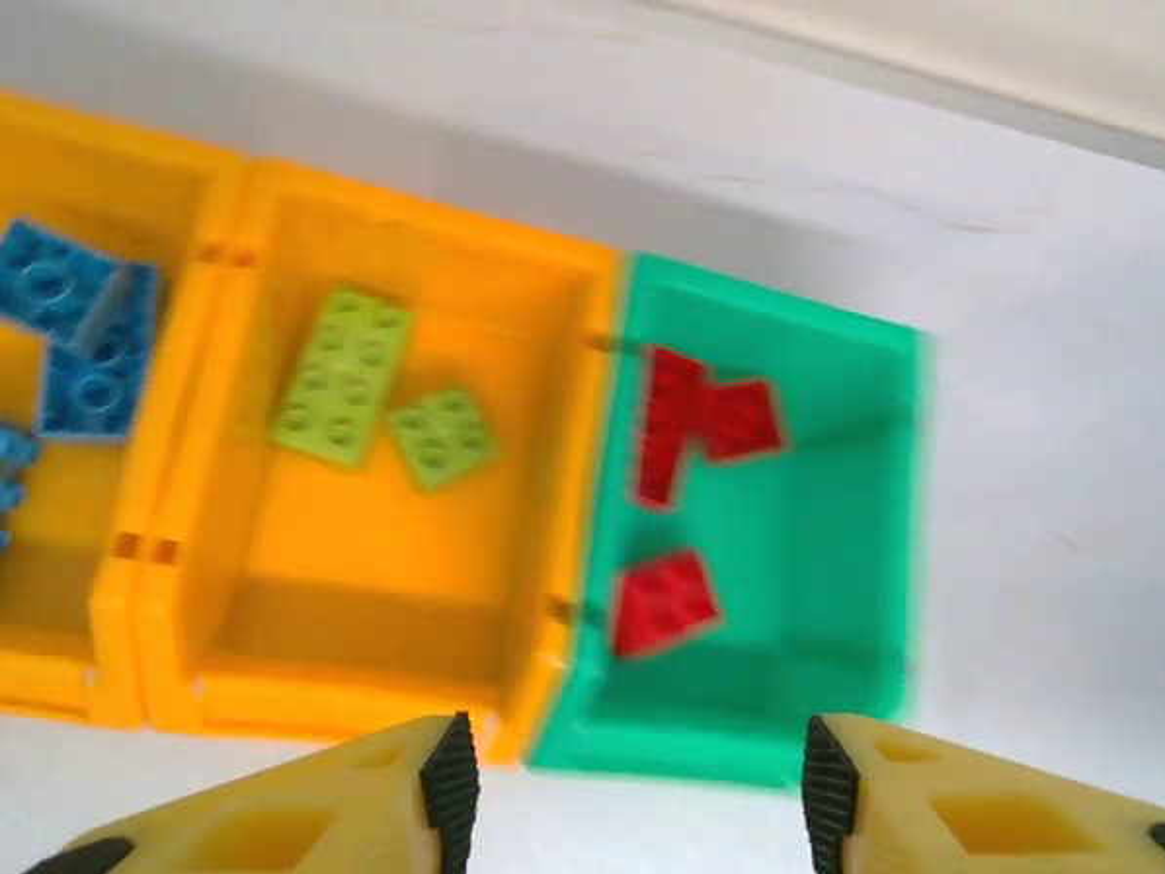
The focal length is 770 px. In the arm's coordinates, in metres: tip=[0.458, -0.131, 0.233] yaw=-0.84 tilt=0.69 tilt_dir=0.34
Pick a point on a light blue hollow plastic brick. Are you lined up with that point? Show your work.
Light blue hollow plastic brick: at (63, 291)
Going straight down, the gripper lands at: (474, 655)
Offset right in the image ≈ -0.136 m
Offset up in the image ≈ 0.119 m
Image right, in the arm's axes = (cos(yaw), sin(yaw)) = (cos(-0.84), sin(-0.84)) = (0.667, -0.745)
Image up, in the arm's axes = (-sin(yaw), cos(yaw)) = (0.745, 0.667)
Move = offset right × image right + offset up × image up = -0.136 × (0.667, -0.745) + 0.119 × (0.745, 0.667) = (-0.002, 0.181) m
Goal = tip + move = (0.458, -0.131) + (-0.002, 0.181) = (0.456, 0.050) m
Distance to move = √((-0.002)² + 0.181²) = 0.181 m
Lined up (within 0.02 m)? 0.181 ≥ 0.02, so no
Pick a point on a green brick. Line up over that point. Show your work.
Green brick: at (340, 385)
Going straight down, the gripper lands at: (474, 655)
Offset right in the image ≈ -0.053 m
Offset up in the image ≈ 0.100 m
Image right, in the arm's axes = (cos(yaw), sin(yaw)) = (cos(-0.84), sin(-0.84)) = (0.667, -0.745)
Image up, in the arm's axes = (-sin(yaw), cos(yaw)) = (0.745, 0.667)
Move = offset right × image right + offset up × image up = -0.053 × (0.667, -0.745) + 0.100 × (0.745, 0.667) = (0.039, 0.106) m
Goal = tip + move = (0.458, -0.131) + (0.039, 0.106) = (0.497, -0.025) m
Distance to move = √(0.039² + 0.106²) = 0.113 m
Lined up to begin with (within 0.02 m)? 0.113 ≥ 0.02, so no
